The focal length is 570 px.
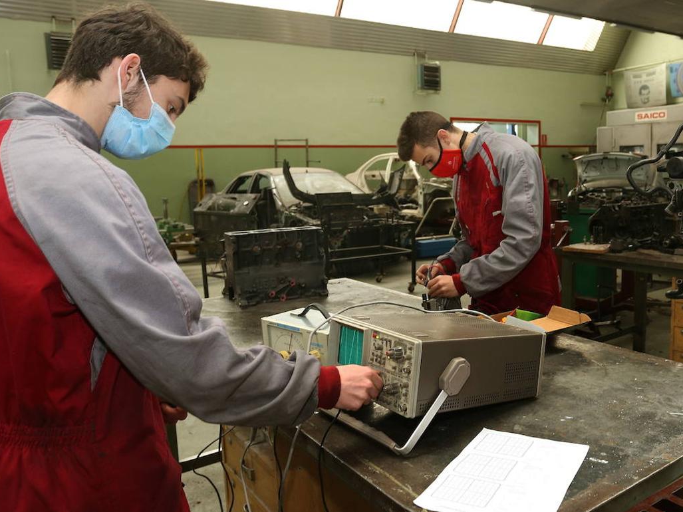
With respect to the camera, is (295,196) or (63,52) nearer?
(295,196)

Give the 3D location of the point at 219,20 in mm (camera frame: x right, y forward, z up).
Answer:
(-1790, 8371, 3460)

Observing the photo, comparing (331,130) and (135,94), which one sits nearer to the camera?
(135,94)

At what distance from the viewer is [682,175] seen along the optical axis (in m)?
2.37

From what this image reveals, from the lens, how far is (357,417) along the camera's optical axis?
1.35 metres

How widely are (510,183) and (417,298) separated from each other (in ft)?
2.11

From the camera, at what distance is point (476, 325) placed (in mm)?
1417

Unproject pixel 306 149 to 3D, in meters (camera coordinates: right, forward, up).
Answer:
(-0.57, 9.31, 1.74)

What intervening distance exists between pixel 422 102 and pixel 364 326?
9523 mm

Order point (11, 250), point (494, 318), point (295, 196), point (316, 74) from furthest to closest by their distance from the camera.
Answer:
point (316, 74), point (295, 196), point (494, 318), point (11, 250)

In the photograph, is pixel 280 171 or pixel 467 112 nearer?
pixel 280 171

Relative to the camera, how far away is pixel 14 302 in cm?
89

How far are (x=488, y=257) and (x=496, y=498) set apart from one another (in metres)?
1.27

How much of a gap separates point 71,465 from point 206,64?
0.86 meters

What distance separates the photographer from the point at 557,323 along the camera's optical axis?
6.06ft

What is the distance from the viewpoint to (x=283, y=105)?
29.8 feet

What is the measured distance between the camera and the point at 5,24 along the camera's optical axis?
290 inches

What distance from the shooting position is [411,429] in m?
1.28

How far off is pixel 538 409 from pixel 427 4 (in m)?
9.70

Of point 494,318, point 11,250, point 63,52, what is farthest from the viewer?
point 63,52

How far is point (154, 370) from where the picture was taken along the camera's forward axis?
93cm

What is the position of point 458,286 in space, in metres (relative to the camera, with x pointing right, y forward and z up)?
(0.46, 2.23, -0.12)

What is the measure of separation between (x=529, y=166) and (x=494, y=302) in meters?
0.60
